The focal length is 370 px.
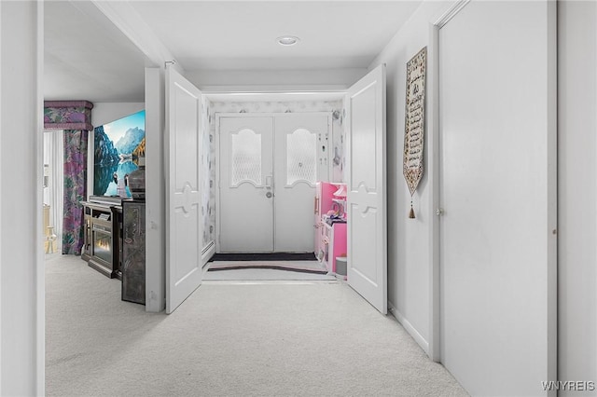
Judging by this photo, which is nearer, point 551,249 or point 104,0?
point 551,249

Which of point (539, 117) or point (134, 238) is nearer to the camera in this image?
point (539, 117)

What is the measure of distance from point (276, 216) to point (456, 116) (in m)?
4.15

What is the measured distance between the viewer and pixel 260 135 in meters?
6.00

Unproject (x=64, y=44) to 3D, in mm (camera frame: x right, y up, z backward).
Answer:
(-2066, 1365, -3314)

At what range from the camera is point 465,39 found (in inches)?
78.8

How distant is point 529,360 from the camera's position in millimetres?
1493

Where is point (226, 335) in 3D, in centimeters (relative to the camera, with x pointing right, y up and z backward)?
(-53, -99, -272)

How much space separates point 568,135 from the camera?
1.33 meters

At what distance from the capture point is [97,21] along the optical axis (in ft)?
7.73

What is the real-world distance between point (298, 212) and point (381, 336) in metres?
3.43

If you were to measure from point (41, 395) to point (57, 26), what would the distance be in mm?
2678

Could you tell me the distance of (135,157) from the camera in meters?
5.30

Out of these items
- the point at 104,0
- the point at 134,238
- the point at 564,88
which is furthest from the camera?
the point at 134,238

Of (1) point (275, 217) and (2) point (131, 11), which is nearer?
(2) point (131, 11)

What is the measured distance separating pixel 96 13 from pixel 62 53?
174 centimetres

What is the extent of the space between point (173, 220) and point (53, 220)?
166 inches

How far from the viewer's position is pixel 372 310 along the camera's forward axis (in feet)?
10.7

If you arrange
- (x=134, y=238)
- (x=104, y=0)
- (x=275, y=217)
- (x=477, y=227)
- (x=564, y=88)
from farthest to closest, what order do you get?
(x=275, y=217)
(x=134, y=238)
(x=104, y=0)
(x=477, y=227)
(x=564, y=88)

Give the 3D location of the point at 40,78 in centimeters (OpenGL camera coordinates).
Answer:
(-107, 50, -156)

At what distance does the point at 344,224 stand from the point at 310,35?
2.23 m

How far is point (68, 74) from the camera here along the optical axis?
14.1 ft

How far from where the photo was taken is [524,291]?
60.0 inches
